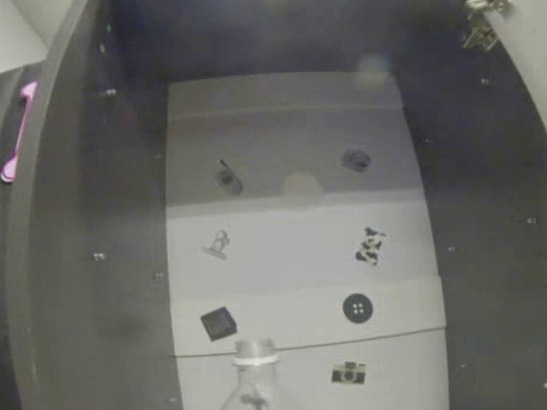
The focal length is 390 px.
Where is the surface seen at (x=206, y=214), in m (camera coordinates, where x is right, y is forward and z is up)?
(-0.092, 0.508, -0.013)

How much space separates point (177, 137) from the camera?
558mm

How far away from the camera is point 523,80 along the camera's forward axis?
25.9 centimetres

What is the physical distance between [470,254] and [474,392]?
7.62 inches

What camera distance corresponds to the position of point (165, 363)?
1.255ft

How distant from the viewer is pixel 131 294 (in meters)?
0.33

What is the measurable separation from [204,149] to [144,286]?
0.26 metres

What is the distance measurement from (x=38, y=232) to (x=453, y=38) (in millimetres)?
460

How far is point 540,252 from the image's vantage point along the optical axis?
0.872ft

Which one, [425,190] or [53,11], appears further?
[53,11]

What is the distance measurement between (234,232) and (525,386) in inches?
15.99

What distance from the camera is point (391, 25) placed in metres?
0.43

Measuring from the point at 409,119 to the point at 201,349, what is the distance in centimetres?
47.5

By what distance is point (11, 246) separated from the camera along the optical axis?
6.85 inches

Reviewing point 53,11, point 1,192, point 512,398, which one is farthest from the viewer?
point 53,11

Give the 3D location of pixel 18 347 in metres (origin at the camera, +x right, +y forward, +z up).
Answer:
(-0.139, 0.155, -0.080)

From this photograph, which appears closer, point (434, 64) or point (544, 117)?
point (544, 117)

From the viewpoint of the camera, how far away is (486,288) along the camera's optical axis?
0.36 metres

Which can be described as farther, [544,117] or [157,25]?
[157,25]

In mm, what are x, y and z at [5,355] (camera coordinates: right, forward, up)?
(-560, 573, -322)

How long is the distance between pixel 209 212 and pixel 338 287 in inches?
8.15

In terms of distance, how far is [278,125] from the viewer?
566mm

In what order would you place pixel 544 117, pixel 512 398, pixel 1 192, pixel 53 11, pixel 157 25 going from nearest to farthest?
pixel 544 117 → pixel 512 398 → pixel 157 25 → pixel 1 192 → pixel 53 11
